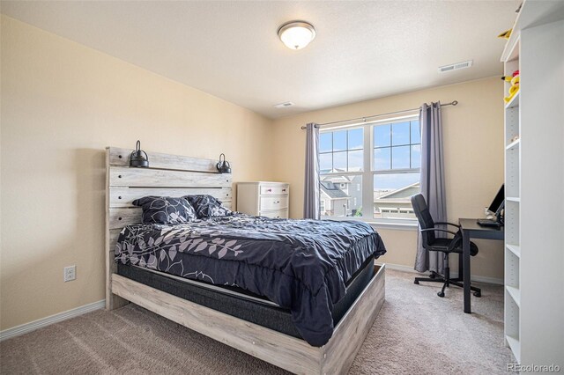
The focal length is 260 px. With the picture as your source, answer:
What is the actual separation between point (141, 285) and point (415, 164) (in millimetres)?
3697

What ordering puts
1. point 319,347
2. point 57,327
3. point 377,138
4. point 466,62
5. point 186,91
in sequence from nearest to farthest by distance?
point 319,347 → point 57,327 → point 466,62 → point 186,91 → point 377,138

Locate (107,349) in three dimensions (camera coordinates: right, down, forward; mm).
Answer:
(-1222, 1141, 1794)

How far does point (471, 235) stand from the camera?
7.64 ft

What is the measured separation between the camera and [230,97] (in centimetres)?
381

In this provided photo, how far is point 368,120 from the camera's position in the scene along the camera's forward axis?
398 centimetres

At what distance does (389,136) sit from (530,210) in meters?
2.69

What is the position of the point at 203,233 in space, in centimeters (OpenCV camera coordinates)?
(-59, 35, 192)

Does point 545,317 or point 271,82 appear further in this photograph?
point 271,82

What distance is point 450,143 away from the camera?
11.1 feet

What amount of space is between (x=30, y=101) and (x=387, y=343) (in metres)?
3.41

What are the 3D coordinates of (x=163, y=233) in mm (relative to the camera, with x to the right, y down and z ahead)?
(-970, 379, 2092)

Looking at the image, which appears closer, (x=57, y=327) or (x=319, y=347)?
(x=319, y=347)

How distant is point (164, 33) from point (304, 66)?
1.43 metres

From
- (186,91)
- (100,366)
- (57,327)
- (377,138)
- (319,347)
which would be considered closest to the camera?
(319,347)

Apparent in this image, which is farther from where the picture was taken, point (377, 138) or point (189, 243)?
point (377, 138)

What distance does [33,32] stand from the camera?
2129 millimetres

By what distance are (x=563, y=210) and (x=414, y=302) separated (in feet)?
5.31

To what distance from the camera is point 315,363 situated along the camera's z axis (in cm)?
123

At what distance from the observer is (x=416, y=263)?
3.41 m

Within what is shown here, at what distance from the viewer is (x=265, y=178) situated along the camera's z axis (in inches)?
190

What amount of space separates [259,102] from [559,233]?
11.9 ft

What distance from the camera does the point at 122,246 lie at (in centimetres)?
237
